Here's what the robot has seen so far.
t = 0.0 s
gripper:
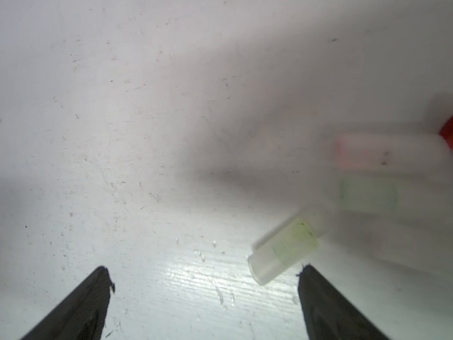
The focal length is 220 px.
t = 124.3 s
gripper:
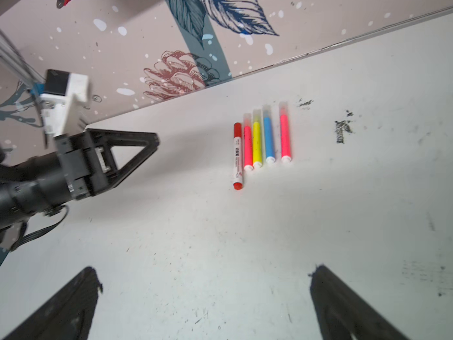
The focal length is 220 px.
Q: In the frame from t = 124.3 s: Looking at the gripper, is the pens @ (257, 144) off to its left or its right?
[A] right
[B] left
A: [A]
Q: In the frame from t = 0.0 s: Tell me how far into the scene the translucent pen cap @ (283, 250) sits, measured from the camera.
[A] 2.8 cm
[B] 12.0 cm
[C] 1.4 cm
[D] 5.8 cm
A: [B]
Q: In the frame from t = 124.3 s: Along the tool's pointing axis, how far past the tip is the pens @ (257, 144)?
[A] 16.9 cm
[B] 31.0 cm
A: [B]
